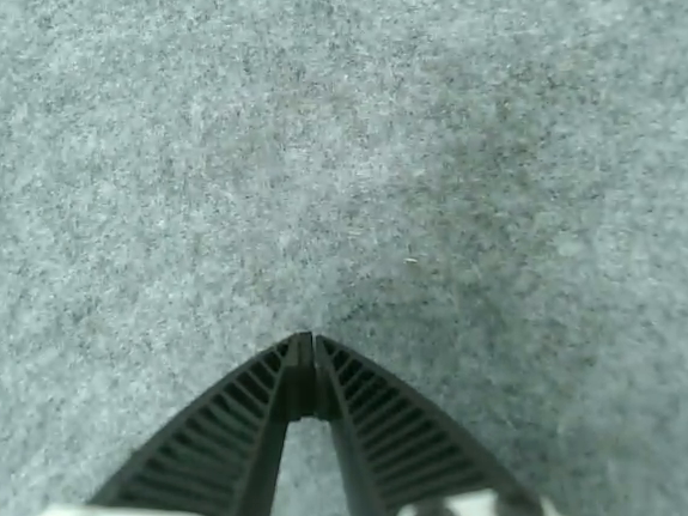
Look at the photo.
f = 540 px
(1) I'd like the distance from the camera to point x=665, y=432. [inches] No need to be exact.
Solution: 6 inches
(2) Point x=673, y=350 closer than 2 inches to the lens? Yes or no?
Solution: no
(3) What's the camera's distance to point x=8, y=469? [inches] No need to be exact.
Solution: 6 inches
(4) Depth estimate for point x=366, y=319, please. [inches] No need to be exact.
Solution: 6 inches
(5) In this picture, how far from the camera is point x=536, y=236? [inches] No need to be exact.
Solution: 6 inches
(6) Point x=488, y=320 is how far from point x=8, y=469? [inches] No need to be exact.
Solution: 6 inches
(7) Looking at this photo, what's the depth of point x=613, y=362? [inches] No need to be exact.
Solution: 6 inches
